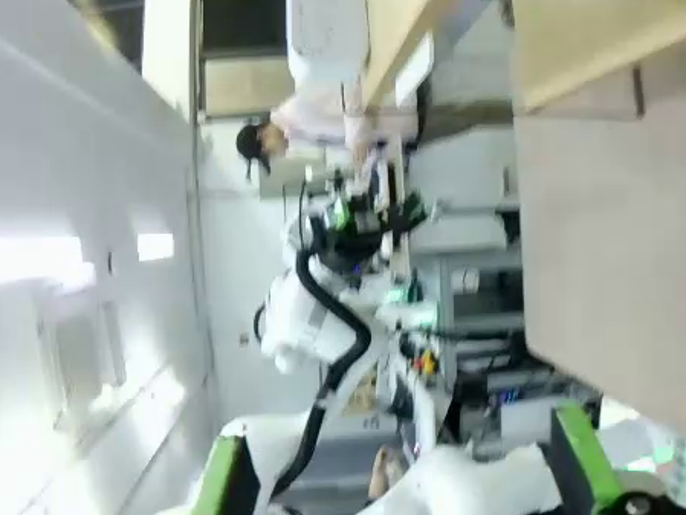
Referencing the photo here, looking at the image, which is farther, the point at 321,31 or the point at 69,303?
the point at 69,303

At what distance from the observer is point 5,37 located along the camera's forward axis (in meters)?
2.030

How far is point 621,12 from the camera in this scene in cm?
35.3

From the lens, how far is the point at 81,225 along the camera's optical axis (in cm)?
300.4

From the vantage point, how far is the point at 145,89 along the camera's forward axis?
4203 mm

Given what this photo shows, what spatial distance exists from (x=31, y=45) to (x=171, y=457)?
10.871 ft

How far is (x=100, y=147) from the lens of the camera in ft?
10.875

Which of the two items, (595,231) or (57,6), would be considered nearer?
(595,231)

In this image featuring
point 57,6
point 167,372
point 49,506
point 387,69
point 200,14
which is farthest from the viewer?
point 200,14

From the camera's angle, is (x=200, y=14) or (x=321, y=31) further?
(x=200, y=14)

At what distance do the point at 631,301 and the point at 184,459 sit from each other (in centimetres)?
468.2

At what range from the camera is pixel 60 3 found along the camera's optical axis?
2.530 metres

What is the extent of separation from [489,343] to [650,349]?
1999 millimetres

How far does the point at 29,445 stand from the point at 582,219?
2448mm

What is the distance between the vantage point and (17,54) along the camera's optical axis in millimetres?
2165

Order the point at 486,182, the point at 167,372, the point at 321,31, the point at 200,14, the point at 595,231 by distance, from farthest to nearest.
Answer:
the point at 200,14, the point at 167,372, the point at 486,182, the point at 595,231, the point at 321,31

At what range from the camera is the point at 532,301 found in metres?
0.982

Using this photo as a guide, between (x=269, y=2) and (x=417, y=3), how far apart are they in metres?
5.992

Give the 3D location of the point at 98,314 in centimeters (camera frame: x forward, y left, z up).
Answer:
(312.8, 149.6, -33.8)

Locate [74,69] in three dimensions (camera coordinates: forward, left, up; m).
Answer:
(2.814, 1.575, 1.083)

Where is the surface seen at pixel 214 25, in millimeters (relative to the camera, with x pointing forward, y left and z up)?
(5536, 1427, 2518)

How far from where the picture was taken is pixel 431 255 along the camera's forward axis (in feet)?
8.476

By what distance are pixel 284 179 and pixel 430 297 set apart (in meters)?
3.916
